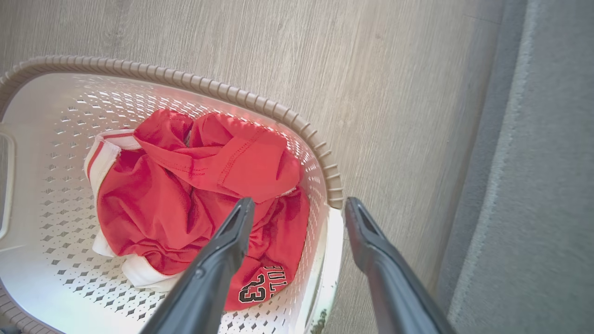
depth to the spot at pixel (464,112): 293 mm
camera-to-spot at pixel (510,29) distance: 283 mm
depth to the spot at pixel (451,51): 298 mm
